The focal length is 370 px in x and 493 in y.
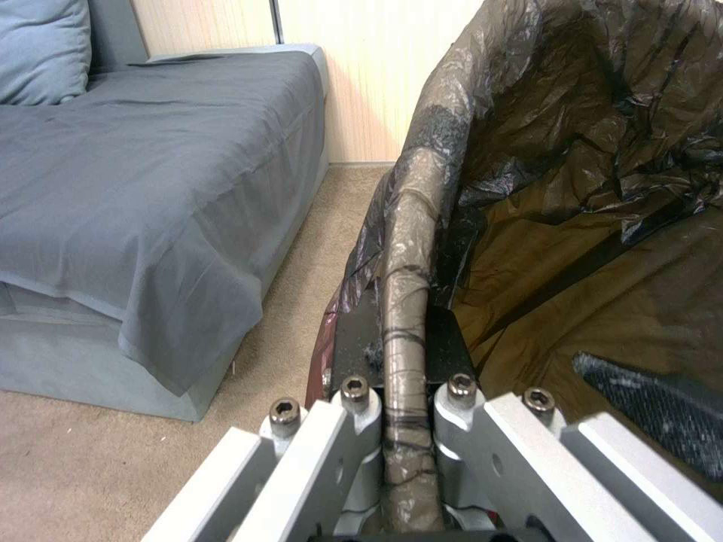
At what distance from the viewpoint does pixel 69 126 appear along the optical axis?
2.281 ft

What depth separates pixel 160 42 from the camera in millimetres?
1108

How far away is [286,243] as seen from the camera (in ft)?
2.649

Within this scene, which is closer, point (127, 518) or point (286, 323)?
point (127, 518)

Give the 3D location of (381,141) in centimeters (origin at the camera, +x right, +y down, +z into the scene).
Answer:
(6.5, -30.6, 112.5)

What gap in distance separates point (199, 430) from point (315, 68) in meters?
0.688

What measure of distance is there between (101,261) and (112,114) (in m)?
0.414

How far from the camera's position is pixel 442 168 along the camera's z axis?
13.1 cm

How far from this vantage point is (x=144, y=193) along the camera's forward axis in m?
0.476

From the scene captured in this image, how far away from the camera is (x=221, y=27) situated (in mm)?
1058

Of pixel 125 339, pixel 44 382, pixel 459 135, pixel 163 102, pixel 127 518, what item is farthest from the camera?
pixel 163 102

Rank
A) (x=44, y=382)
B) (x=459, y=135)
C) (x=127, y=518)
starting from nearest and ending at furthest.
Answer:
1. (x=459, y=135)
2. (x=127, y=518)
3. (x=44, y=382)

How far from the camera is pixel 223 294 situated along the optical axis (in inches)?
19.77

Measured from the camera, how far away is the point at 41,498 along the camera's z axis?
0.545 metres

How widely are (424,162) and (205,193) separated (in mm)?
448

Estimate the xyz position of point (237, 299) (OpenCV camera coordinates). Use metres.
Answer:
(-0.173, 0.026, 0.518)

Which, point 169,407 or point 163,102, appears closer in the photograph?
point 169,407

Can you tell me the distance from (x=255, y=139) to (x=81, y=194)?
26.1 cm

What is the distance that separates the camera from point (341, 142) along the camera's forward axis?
3.780 feet

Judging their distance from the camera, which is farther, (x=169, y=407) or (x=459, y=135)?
(x=169, y=407)

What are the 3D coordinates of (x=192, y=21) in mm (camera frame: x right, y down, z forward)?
(-490, -556, 1064)

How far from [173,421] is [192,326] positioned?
209mm

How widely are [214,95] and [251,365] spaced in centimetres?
42.0
